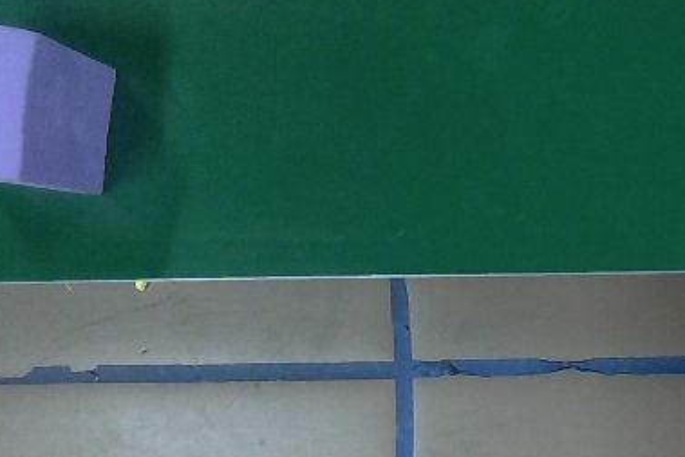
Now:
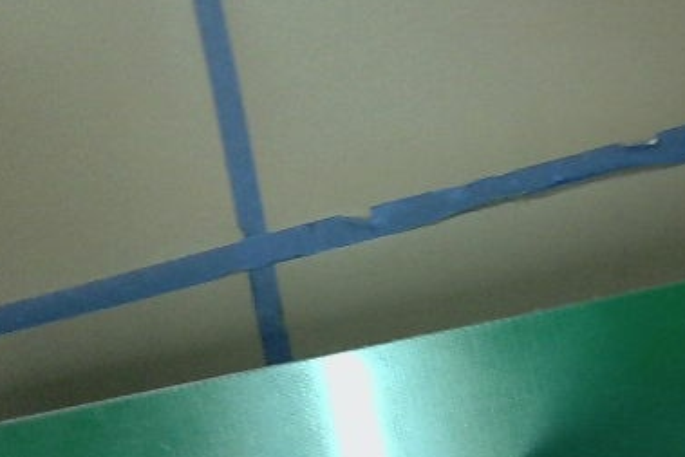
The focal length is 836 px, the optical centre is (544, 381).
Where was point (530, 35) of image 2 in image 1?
out of view
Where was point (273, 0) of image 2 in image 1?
out of view
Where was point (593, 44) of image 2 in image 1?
out of view
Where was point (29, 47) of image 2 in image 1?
out of view
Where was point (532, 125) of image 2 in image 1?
out of view
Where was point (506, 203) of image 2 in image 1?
out of view
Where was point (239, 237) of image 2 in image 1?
out of view
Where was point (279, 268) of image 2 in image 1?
out of view
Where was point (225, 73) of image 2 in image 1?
out of view
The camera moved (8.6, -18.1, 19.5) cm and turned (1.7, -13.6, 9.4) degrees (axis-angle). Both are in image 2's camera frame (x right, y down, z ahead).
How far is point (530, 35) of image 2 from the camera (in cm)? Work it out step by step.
Match in image 1: out of view, so can't triangulate
Estimated depth: about 23.6 cm
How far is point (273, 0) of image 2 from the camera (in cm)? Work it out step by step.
Match in image 1: out of view, so can't triangulate
Estimated depth: about 25.4 cm
